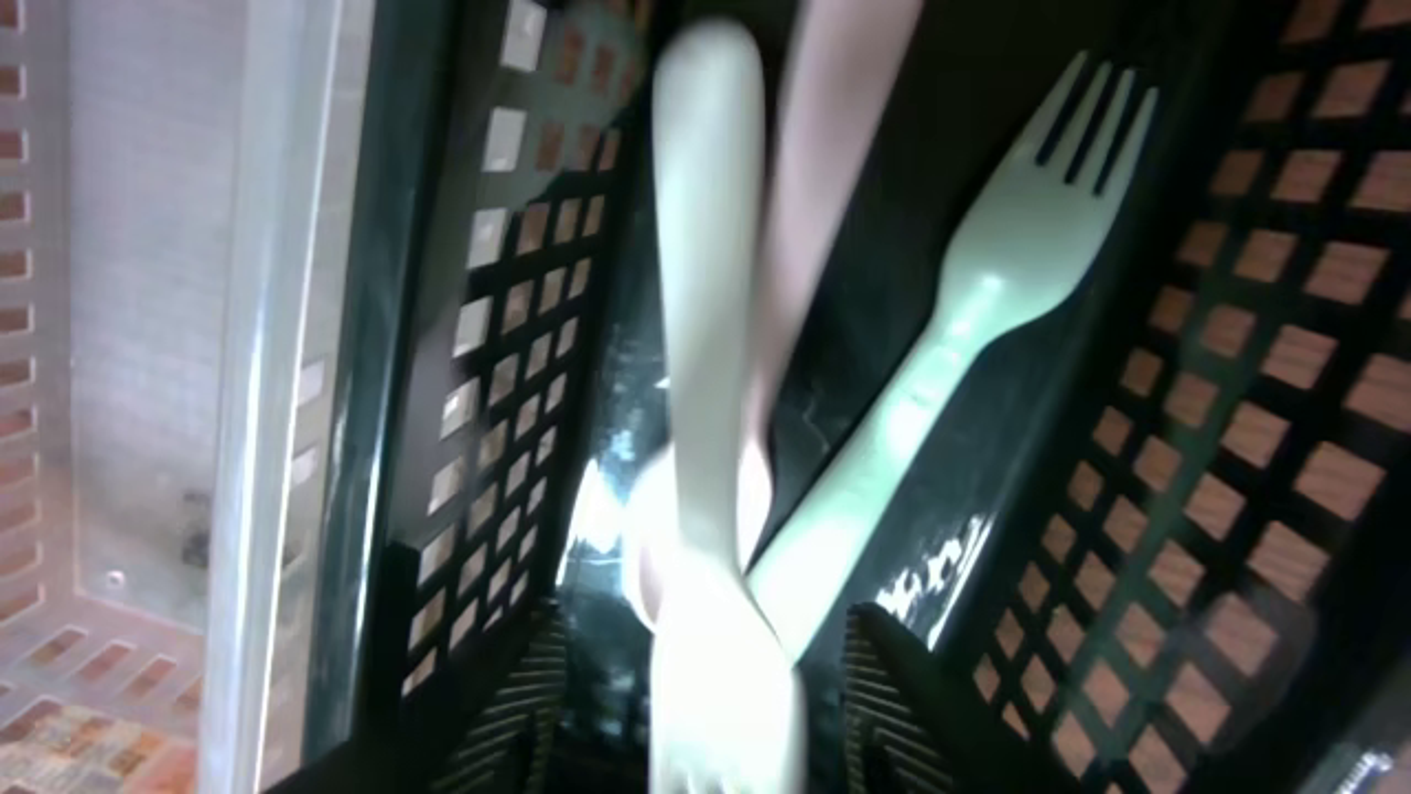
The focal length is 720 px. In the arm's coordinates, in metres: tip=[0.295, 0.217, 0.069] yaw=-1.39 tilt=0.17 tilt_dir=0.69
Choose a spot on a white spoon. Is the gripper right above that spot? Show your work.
White spoon: pixel (834, 111)
Going straight down, the gripper lands at: (727, 454)
Offset right in the image ~ 0.020 m
Offset up in the image ~ 0.074 m
Image right, in the arm's axes = (cos(yaw), sin(yaw)) = (cos(-1.39), sin(-1.39)) = (0.180, -0.984)
Image up, in the arm's axes = (-sin(yaw), cos(yaw)) = (0.984, 0.180)
Move = offset right * image right + offset up * image up = 0.020 * (0.180, -0.984) + 0.074 * (0.984, 0.180) = (0.076, -0.006) m
New position = tip + move = (0.295, 0.217) + (0.076, -0.006) = (0.371, 0.211) m
Distance to move = sqrt(0.076**2 + (-0.006)**2) = 0.076 m
Lined up (within 0.02 m)? 0.076 >= 0.02, so no
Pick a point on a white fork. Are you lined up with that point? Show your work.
White fork: pixel (1037, 223)
Going straight down, the gripper lands at: (727, 454)
Offset right in the image ~ 0.062 m
Offset up in the image ~ 0.054 m
Image right, in the arm's axes = (cos(yaw), sin(yaw)) = (cos(-1.39), sin(-1.39)) = (0.180, -0.984)
Image up, in the arm's axes = (-sin(yaw), cos(yaw)) = (0.984, 0.180)
Move = offset right * image right + offset up * image up = 0.062 * (0.180, -0.984) + 0.054 * (0.984, 0.180) = (0.064, -0.051) m
New position = tip + move = (0.295, 0.217) + (0.064, -0.051) = (0.359, 0.166) m
Distance to move = sqrt(0.064**2 + (-0.051)**2) = 0.082 m
Lined up (within 0.02 m)? 0.082 >= 0.02, so no
